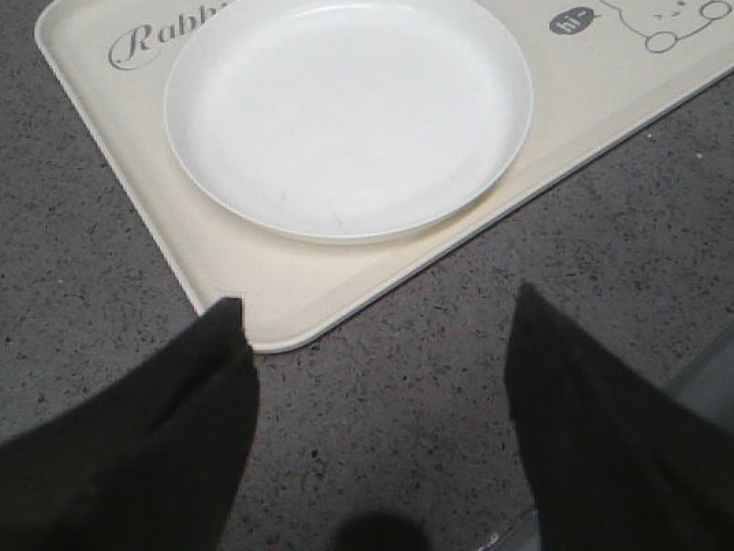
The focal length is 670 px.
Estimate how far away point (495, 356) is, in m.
0.275
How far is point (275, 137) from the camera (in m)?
0.341
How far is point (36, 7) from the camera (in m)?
0.409
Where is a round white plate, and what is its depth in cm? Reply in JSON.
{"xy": [349, 105], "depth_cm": 35.2}
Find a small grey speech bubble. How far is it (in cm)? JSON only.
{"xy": [573, 21], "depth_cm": 39.1}
